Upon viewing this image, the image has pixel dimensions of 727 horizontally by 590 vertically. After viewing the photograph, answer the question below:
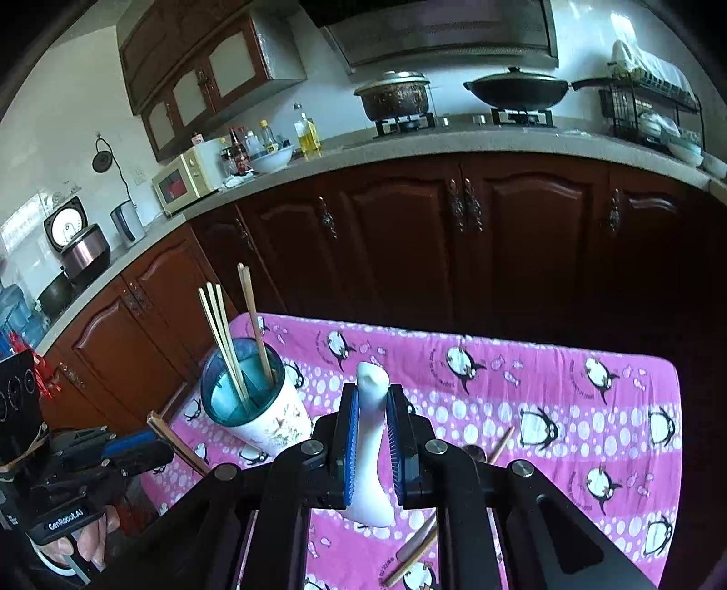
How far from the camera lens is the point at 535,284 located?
0.72m

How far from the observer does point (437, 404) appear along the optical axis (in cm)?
35.6

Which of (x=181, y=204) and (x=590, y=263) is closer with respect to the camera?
(x=590, y=263)

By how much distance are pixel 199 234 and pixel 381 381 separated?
4.452ft

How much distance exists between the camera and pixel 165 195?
4.056 feet

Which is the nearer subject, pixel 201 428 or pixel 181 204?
pixel 201 428

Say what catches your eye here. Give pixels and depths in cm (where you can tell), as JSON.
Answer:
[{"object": "small round metal spoon bowl", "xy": [472, 452]}, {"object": "speckled stone countertop", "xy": [454, 141], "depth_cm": 53.3}, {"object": "wooden chopstick", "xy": [502, 446], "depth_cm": 28.3}, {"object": "lidded pot", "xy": [393, 95], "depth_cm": 63.2}, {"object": "black wok", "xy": [517, 89]}, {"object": "glossy white ceramic soup spoon", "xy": [371, 449], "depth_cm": 13.4}]

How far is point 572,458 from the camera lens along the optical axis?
9.33 inches

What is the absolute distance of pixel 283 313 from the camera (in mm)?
1281

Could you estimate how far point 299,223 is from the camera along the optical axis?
89.0cm

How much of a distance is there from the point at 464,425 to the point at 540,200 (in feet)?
1.92

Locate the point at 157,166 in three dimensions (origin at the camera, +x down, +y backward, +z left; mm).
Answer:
(-1020, -1227, 1360)

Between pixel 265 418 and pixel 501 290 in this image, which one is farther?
pixel 501 290

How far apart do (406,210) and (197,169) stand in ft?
3.71

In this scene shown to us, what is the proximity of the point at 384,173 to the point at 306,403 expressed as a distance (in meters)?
0.60

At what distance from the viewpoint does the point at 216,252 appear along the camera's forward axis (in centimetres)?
115.9

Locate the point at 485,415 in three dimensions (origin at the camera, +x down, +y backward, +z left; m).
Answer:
(0.118, -0.320, -0.151)

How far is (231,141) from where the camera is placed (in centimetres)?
102.7
